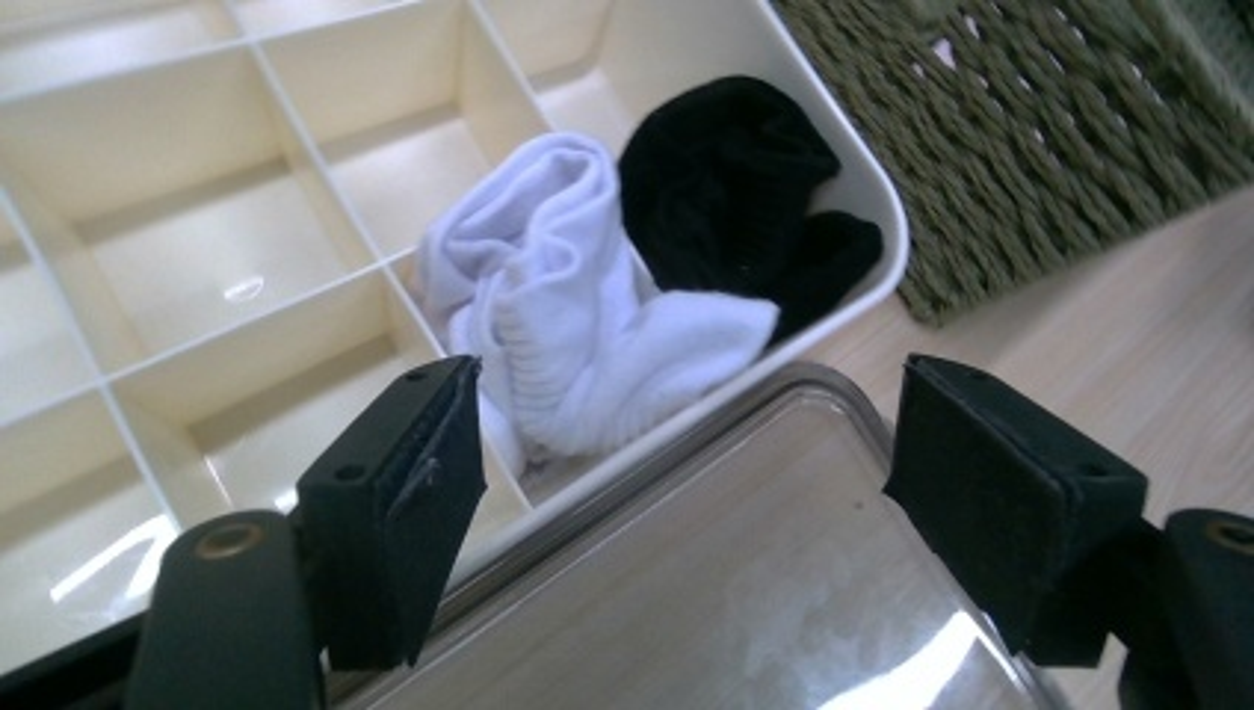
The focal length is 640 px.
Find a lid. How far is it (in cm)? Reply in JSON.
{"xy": [737, 584], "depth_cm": 20.2}
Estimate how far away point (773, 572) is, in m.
0.207
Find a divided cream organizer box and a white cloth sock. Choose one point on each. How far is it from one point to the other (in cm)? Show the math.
Divided cream organizer box: at (246, 140), depth ≈ 17.6 cm
White cloth sock: at (601, 362), depth ≈ 14.0 cm
Offset across the image ≈ 11.7 cm
Depth offset = 17.6 − 14.0 = 3.6 cm
Distance = √(offset across the image² + depth offset²) = √(11.7² + 3.6²) = 12.2 cm
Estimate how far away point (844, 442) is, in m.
0.229
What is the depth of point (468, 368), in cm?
9.5
